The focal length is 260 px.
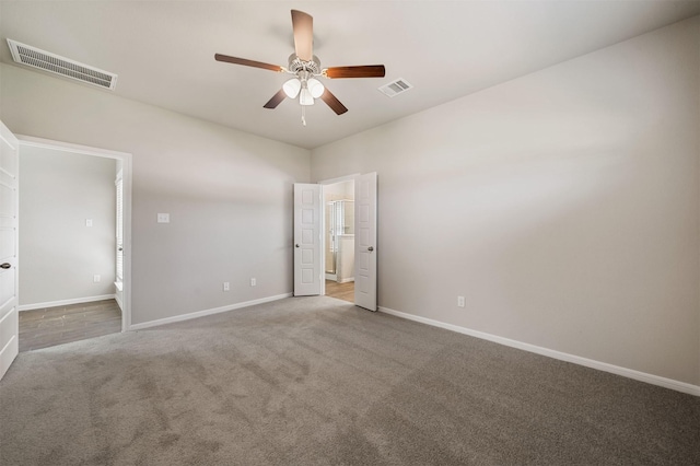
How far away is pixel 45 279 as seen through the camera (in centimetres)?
421

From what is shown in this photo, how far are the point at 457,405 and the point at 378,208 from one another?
9.22 feet

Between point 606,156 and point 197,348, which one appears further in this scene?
point 197,348

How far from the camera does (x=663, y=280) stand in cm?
214

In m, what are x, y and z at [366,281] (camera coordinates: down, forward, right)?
(0.78, 4.20, 0.27)

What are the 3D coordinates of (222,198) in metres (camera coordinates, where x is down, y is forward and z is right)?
(-0.54, 4.10, -1.99)

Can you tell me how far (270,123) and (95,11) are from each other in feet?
6.94

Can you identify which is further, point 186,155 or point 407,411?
point 186,155

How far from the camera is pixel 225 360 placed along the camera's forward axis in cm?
253

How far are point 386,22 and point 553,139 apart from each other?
6.43 ft

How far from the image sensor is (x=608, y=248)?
2.35 m

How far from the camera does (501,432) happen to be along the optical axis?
163 cm

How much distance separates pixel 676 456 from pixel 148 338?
14.5ft

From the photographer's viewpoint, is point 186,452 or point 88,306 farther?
point 88,306

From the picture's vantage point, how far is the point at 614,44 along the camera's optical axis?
2322 millimetres

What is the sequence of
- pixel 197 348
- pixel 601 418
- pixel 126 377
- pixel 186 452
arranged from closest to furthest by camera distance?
pixel 186 452 → pixel 601 418 → pixel 126 377 → pixel 197 348

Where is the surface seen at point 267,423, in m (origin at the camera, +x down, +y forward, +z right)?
(1.23, 1.70, -0.53)

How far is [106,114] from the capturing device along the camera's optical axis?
122 inches

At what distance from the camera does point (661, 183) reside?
2145mm

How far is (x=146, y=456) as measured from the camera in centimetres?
143

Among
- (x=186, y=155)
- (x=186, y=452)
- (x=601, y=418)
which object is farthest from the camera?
(x=186, y=155)

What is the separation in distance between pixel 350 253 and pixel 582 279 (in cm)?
456

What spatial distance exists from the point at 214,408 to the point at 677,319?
3603 millimetres
